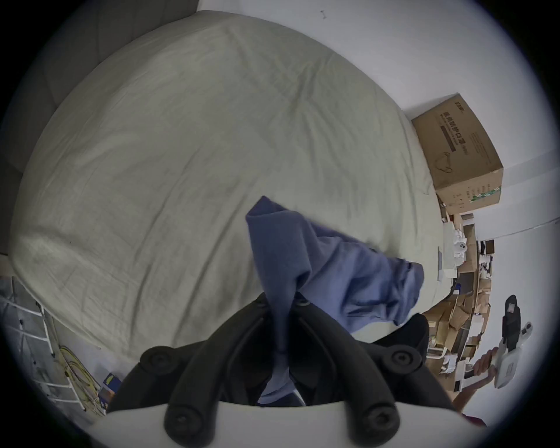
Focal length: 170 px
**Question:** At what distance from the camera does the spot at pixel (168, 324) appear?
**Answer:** 5.0 inches

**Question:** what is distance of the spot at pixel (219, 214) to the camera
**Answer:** 6.8 inches

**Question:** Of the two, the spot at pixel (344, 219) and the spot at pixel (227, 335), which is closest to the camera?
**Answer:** the spot at pixel (227, 335)

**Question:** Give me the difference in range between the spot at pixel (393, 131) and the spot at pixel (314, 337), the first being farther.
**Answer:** 16.2 inches

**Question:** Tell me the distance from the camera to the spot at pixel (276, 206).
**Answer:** 8.0 inches

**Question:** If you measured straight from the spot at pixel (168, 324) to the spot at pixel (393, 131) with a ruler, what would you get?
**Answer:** 31.5 inches

